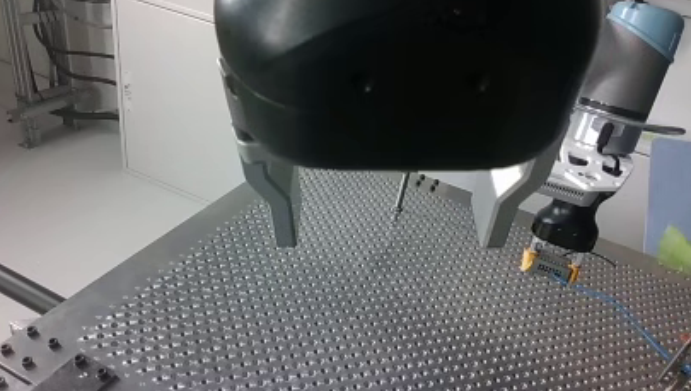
From this vantage point, how far off is the point at [625, 94]?
56.6 cm
How far does the camera sit from the point at [65, 357]?
53.5 cm
depth of the point at [505, 328]
68.9 cm
Can you tell how far the point at [38, 125] is from the camera?
236.5 cm
